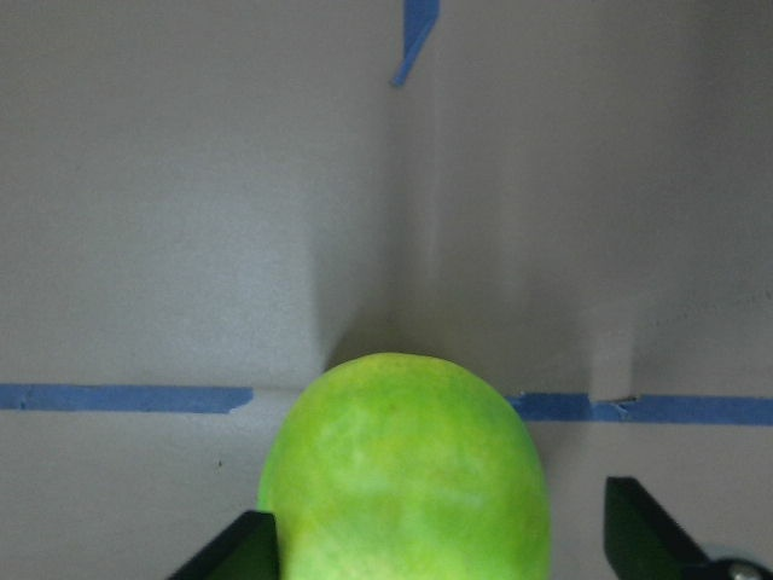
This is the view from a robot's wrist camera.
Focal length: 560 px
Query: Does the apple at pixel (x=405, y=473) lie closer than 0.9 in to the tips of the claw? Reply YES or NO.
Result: NO
